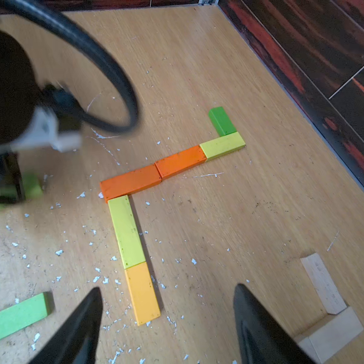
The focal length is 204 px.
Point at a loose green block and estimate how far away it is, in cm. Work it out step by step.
Pixel: (6, 321)
Endpoints: (2, 310), (12, 333)
Size in pixels = √((12 − 2)² + (333 − 310)²) = 25 px
Real size ≈ 2.5 cm
Depth = focal length × real size / size in pixels = 204 × 2.5 / 25 = 20.4 cm
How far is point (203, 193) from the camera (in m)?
0.337
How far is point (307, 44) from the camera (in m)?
0.448
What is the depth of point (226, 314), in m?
0.272
